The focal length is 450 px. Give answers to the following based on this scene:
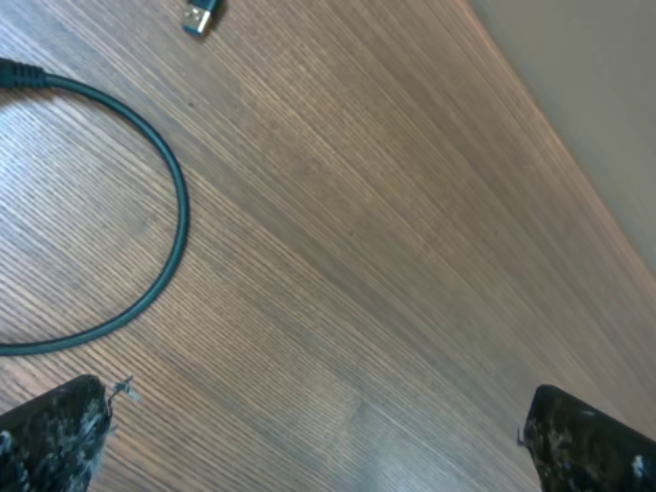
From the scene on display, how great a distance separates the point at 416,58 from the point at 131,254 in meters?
0.232

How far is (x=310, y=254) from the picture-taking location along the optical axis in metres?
0.266

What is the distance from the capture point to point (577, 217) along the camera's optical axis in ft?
1.272

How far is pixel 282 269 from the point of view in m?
0.257

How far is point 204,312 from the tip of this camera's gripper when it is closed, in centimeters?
15.3

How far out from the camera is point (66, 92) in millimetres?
211

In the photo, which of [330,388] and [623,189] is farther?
[623,189]

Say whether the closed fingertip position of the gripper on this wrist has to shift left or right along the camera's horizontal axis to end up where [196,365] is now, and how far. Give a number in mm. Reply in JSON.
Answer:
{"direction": "left", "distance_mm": 67}

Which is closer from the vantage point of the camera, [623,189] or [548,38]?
[548,38]

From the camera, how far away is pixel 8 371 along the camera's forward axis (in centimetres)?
19.3

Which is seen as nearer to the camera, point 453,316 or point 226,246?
point 226,246

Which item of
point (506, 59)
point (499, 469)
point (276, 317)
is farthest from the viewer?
point (506, 59)

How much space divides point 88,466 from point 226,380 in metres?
0.152

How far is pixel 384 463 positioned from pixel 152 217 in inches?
8.09

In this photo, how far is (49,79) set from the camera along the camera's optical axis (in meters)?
0.201

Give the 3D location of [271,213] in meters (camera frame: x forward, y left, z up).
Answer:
(0.256, 0.033, 0.018)

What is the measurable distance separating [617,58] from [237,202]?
286 mm

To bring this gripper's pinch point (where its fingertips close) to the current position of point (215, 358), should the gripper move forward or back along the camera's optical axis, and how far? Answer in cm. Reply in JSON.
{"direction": "forward", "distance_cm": 14.0}

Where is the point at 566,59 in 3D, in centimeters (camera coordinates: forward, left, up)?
(33.5, -18.1, 14.1)

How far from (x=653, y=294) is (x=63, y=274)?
1.656 ft

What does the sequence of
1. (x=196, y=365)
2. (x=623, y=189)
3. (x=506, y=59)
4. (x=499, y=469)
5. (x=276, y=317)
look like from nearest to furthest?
(x=196, y=365)
(x=276, y=317)
(x=499, y=469)
(x=506, y=59)
(x=623, y=189)

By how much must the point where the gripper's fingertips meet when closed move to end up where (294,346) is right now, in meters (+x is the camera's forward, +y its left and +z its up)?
(0.162, 0.017, -0.024)

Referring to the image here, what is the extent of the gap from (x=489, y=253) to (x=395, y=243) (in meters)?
0.087

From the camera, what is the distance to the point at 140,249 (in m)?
0.222

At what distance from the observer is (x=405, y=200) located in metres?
0.301

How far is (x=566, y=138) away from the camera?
0.385 metres

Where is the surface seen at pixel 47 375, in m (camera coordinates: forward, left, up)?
(0.199, 0.129, -0.059)
